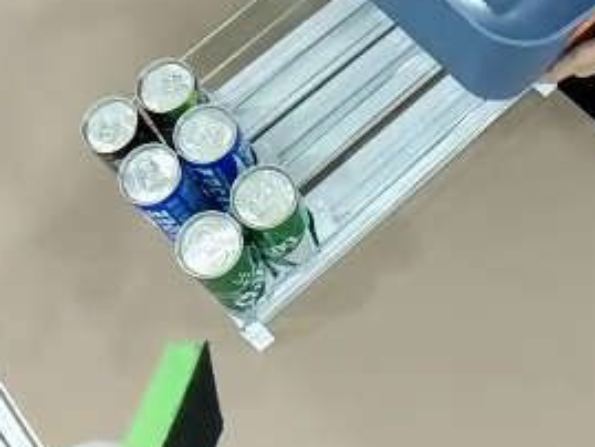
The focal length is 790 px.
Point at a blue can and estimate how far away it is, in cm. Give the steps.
Pixel: (153, 180)
Endpoints: (141, 209), (182, 168)
Apparent span = √((182 - 141)² + (209 - 168)²) = 58 px
Actual span ≈ 4.5 cm
Depth = focal length · actual span / apparent span = 790 · 4.5 / 58 = 61.3 cm
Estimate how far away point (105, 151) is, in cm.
62.2
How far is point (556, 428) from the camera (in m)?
0.642
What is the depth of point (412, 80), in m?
0.774
